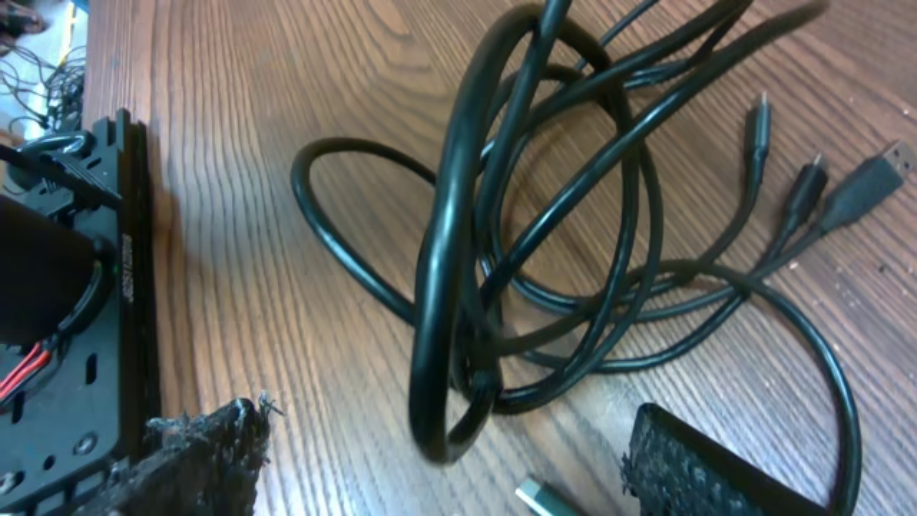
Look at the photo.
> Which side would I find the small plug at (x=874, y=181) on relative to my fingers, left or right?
right
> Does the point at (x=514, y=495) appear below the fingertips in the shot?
yes
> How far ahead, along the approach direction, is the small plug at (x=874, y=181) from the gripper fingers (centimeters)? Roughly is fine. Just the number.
10
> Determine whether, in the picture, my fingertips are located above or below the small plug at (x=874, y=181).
below
